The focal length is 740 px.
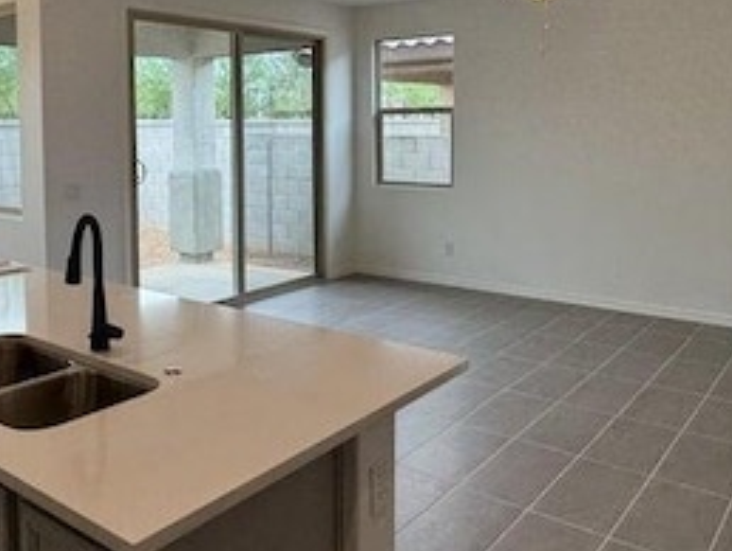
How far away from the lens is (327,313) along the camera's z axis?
5809 mm

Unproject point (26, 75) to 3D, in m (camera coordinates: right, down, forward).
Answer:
(-2.18, -1.28, 4.37)

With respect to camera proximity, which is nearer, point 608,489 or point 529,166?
point 608,489

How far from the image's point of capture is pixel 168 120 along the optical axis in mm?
5418

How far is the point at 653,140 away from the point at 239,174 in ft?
10.3

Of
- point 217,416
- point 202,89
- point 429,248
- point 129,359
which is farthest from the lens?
point 429,248

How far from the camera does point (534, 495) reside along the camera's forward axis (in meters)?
3.17

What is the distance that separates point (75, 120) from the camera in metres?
4.50

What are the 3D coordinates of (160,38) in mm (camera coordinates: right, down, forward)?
(-1552, -1780, 5189)

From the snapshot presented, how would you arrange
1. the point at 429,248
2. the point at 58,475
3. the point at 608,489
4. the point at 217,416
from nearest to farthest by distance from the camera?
the point at 58,475, the point at 217,416, the point at 608,489, the point at 429,248

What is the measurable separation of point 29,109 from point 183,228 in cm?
168

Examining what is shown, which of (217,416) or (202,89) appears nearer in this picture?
(217,416)

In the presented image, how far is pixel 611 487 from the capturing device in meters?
3.26

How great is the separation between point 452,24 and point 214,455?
18.7ft

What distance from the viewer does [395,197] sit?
7.06 metres

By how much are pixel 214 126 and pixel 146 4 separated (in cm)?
123

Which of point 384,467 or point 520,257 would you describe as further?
point 520,257

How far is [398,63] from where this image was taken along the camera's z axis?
22.4 feet

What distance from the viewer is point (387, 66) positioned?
6.91 meters

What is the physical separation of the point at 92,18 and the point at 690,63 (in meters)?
4.17

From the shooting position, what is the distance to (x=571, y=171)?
6078 mm

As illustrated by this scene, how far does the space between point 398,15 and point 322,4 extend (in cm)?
74

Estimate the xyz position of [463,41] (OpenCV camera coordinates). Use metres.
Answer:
(0.81, -2.06, 6.34)
